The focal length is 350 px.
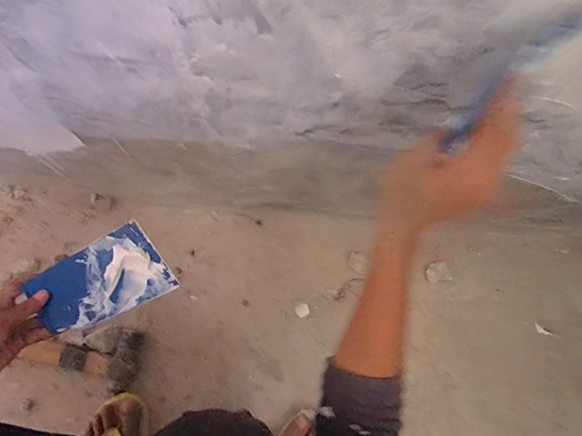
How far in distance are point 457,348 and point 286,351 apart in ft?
1.028

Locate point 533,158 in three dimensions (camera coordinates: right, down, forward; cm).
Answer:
(29.7, -7.3, 42.6)

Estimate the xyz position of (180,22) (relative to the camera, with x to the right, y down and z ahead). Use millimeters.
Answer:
(-94, -166, 295)

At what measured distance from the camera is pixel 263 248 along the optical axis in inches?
26.27

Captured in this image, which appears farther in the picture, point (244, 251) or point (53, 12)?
point (244, 251)

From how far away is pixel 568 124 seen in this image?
1.194 ft

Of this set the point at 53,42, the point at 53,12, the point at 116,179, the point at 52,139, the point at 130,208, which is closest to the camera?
the point at 53,12

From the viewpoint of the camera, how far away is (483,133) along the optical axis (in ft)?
1.279

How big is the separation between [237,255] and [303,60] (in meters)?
0.429

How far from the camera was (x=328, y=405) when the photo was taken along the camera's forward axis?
33.4 centimetres

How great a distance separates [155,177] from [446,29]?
48.1 centimetres

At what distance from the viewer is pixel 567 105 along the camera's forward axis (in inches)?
13.26

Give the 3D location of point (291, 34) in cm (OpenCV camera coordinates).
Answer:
(0.1, -15.4, 29.2)

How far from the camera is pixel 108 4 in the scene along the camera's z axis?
11.13 inches

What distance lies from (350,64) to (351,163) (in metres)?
0.178

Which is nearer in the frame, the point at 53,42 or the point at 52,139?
the point at 53,42

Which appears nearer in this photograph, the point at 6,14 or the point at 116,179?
the point at 6,14

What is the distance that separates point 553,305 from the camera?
630mm

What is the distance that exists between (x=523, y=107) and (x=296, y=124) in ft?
0.766

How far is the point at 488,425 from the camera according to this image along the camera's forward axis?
59.4cm

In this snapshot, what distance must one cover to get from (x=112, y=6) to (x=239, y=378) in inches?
21.67

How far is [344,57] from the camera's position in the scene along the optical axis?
30.9cm

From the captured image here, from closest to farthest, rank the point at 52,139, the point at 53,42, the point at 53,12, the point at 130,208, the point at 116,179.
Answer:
the point at 53,12
the point at 53,42
the point at 52,139
the point at 116,179
the point at 130,208
